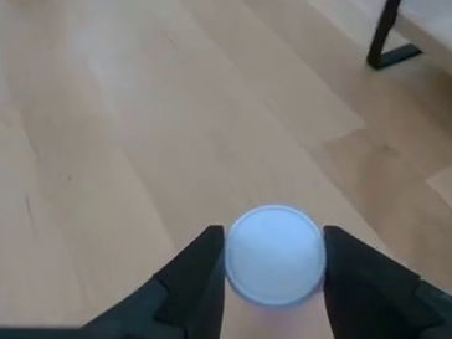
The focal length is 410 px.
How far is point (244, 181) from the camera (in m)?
0.227
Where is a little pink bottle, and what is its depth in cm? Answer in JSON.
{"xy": [273, 255], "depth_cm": 9.9}
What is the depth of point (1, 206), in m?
0.211
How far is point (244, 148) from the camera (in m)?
0.241
